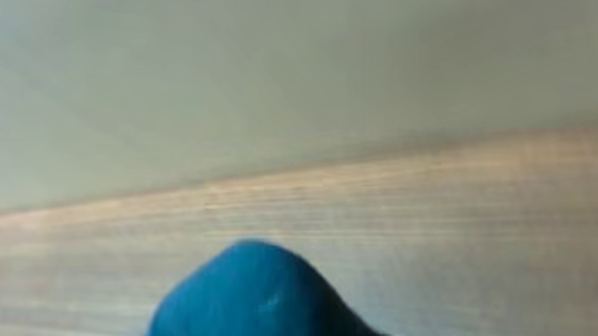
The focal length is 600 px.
How far from the camera would you say pixel <281, 130> is?
A) 192 mm B) 276 mm
B
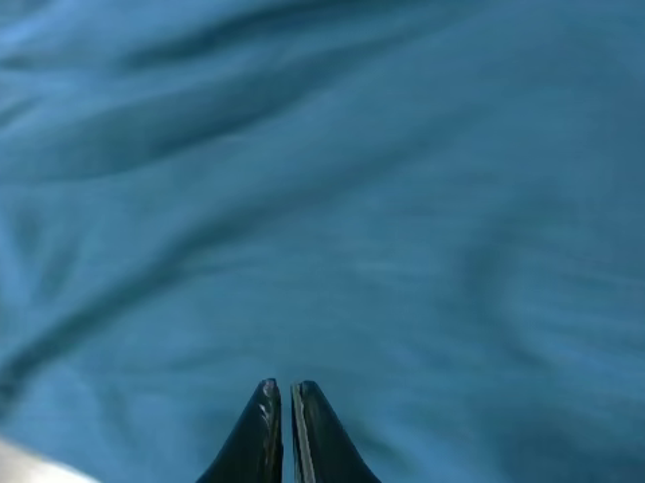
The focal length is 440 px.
How far from the camera would you say pixel <116, 171> is?
A) 202 mm B) 314 mm
A
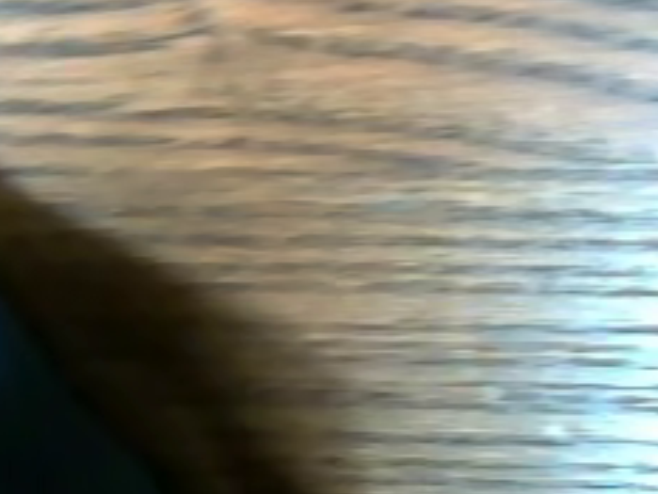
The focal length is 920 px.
How far from the camera would you say pixel <554, 232> is?
A) 77 mm B) 42 mm
A
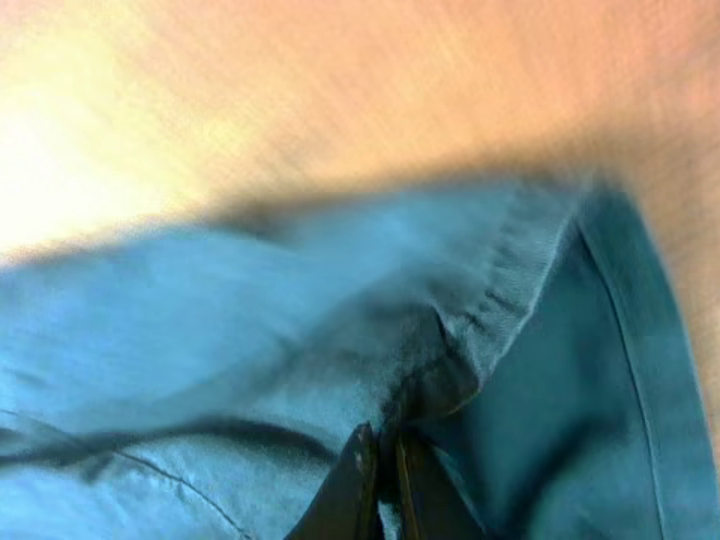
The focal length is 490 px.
How far from the camera would you say pixel <174, 209> is?
A) 203 mm B) 414 mm
A
